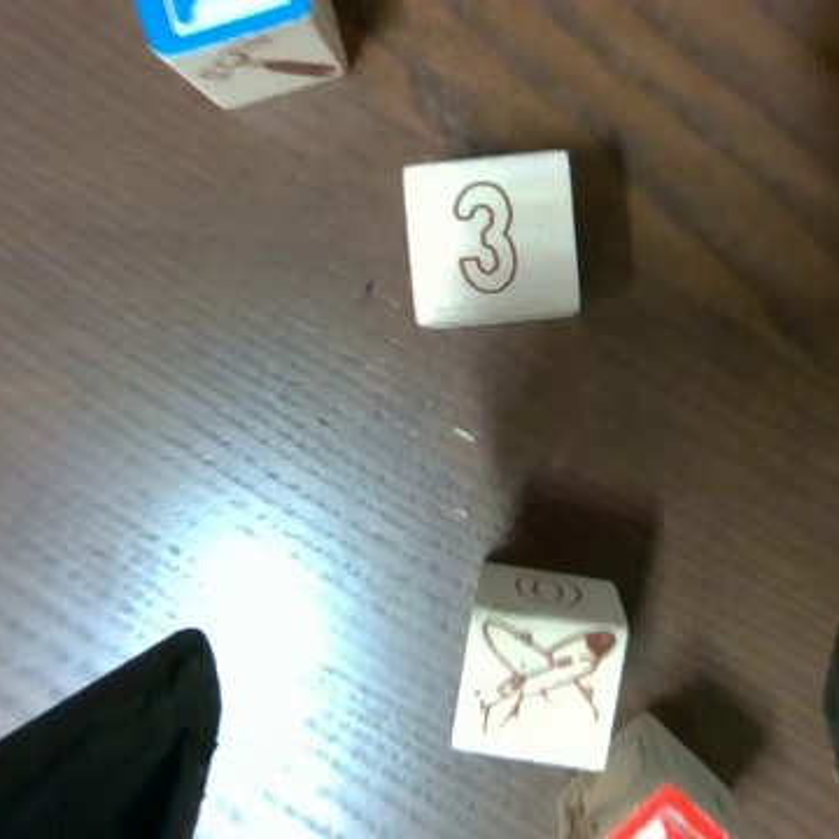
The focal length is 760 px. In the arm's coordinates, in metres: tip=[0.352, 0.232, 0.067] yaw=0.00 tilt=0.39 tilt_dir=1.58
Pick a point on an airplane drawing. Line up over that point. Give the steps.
Airplane drawing: pixel (548, 667)
Where the gripper would land: (509, 576)
Error right in the picture ≈ 0.007 m
Error up in the picture ≈ -0.014 m
Picture right, in the arm's axes = (cos(yaw), sin(yaw)) = (cos(0.00), sin(0.00)) = (1.000, 0.000)
Picture up, in the arm's axes = (-sin(yaw), cos(yaw)) = (0.000, 1.000)
Move = error right × picture right + error up × picture up = 0.007 × (1.000, 0.000) + (-0.014) × (0.000, 1.000) = (0.007, -0.014) m
Target = tip + move = (0.352, 0.232) + (0.007, -0.014) = (0.359, 0.218) m
Distance to move = √(0.007² + (-0.014)²) = 0.016 m
Lined up before the move (within 0.02 m)? 0.016 < 0.02, so yes
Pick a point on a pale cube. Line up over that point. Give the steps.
Pale cube: pixel (658, 795)
Where the gripper would land: (509, 576)
Error right in the picture ≈ 0.029 m
Error up in the picture ≈ -0.039 m
Picture right, in the arm's axes = (cos(yaw), sin(yaw)) = (cos(0.00), sin(0.00)) = (1.000, 0.000)
Picture up, in the arm's axes = (-sin(yaw), cos(yaw)) = (0.000, 1.000)
Move = error right × picture right + error up × picture up = 0.029 × (1.000, 0.000) + (-0.039) × (0.000, 1.000) = (0.029, -0.039) m
Target = tip + move = (0.352, 0.232) + (0.029, -0.039) = (0.381, 0.193) m
Distance to move = √(0.029² + (-0.039)²) = 0.049 m
Lined up before the move (within 0.02 m)? 0.049 ≥ 0.02, so no
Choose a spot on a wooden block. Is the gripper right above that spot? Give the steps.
Wooden block: pixel (252, 47)
Where the gripper would land: (509, 576)
Error right in the picture ≈ -0.048 m
Error up in the picture ≈ 0.101 m
Picture right, in the arm's axes = (cos(yaw), sin(yaw)) = (cos(0.00), sin(0.00)) = (1.000, 0.000)
Picture up, in the arm's axes = (-sin(yaw), cos(yaw)) = (0.000, 1.000)
Move = error right × picture right + error up × picture up = -0.048 × (1.000, 0.000) + 0.101 × (0.000, 1.000) = (-0.048, 0.101) m
Target = tip + move = (0.352, 0.232) + (-0.048, 0.101) = (0.304, 0.333) m
Distance to move = √((-0.048)² + 0.101²) = 0.112 m
Lined up (within 0.02 m)? 0.112 ≥ 0.02, so no
